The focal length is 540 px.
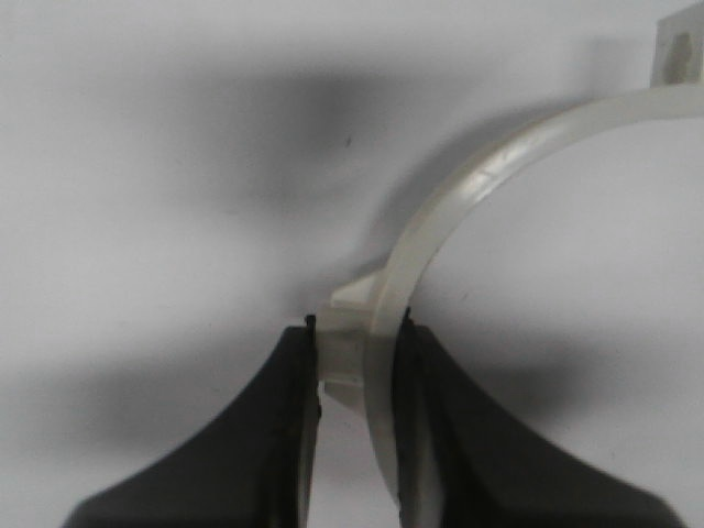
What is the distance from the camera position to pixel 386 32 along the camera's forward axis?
0.437 ft

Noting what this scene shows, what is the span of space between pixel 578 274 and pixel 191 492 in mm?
123

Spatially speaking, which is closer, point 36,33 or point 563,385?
point 36,33

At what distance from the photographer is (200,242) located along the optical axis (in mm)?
133

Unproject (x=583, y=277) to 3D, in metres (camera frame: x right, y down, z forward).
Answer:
(0.065, 0.011, 0.152)

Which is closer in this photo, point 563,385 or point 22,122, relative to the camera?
point 22,122

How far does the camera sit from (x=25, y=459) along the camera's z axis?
0.133m

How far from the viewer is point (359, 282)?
0.127 metres

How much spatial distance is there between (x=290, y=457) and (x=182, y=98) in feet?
0.282

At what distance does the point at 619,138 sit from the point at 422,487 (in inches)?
4.25

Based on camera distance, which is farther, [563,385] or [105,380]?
[563,385]

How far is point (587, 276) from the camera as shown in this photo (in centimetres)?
15.3

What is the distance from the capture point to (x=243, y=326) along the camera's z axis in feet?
0.451

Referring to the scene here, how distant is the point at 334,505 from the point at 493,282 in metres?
0.075

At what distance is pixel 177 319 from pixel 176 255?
16 mm

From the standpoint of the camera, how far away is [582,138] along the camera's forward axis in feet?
0.392

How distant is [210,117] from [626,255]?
0.390ft

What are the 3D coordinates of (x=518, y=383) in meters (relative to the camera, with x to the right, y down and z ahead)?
(0.047, 0.041, 0.154)

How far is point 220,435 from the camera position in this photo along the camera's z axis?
78mm

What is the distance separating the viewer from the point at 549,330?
0.501ft

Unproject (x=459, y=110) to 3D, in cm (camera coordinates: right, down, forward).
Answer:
(2.7, -3.3, 13.8)
